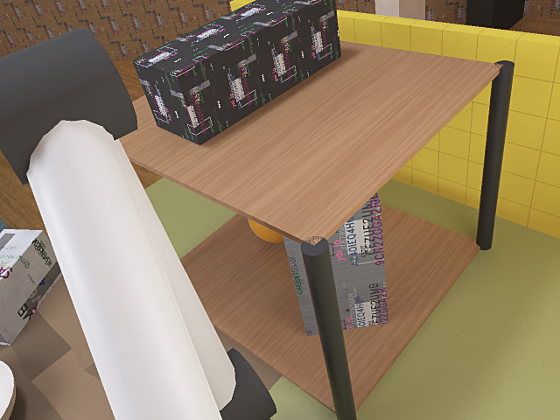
For my depth test, please say which of the surface at (421, 284) and the box @ (237, 64) is the farther object. Answer: The surface at (421, 284)
Which sits in front relative to the camera, the surface at (213, 65) or the surface at (419, 24)? Answer: The surface at (213, 65)
Depth reading at the surface at (557, 69)? Answer: 53cm
How much greater is the camera distance to the surface at (487, 409) than to the surface at (120, 314)? Answer: 23cm
How far off is the box @ (237, 64) from the surface at (421, 284)? Answer: 32cm
How far away from the viewer does the surface at (33, 311) sit? Answer: 65cm
